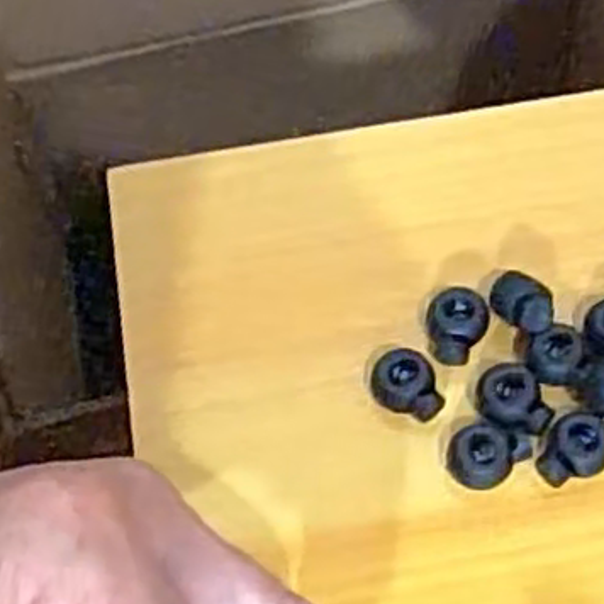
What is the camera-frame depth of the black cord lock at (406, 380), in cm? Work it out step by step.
Opposite edges: (369, 393), (442, 393)
True span across the line of sight ≈ 2.0 cm
Apparent span = 442 − 369 = 73 px
Focal length ≈ 1160 px
Depth = focal length × true span ÷ apparent span = 1160 × 2.0 ÷ 73 = 31.8 cm
